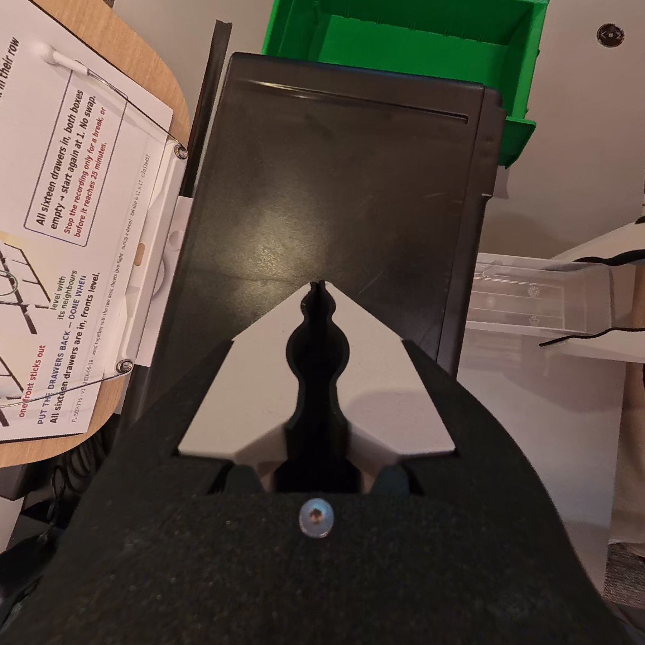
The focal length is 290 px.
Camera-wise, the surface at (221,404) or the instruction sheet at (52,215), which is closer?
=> the surface at (221,404)
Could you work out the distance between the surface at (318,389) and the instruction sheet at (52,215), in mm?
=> about 222 mm
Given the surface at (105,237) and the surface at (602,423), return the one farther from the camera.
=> the surface at (602,423)
